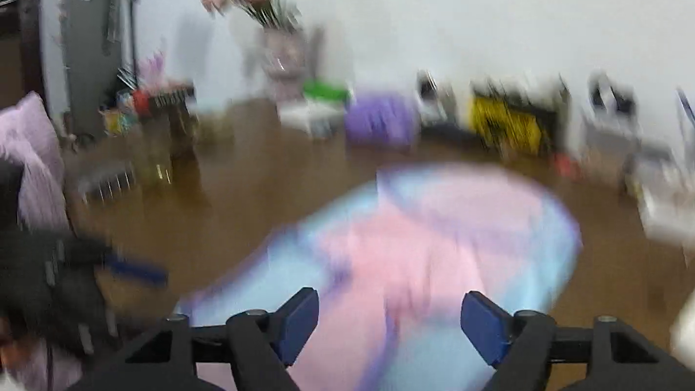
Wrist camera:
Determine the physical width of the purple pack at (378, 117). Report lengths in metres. 0.147 metres.
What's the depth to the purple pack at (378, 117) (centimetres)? 70.5 centimetres.
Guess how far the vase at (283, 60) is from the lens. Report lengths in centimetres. 97.8 centimetres.
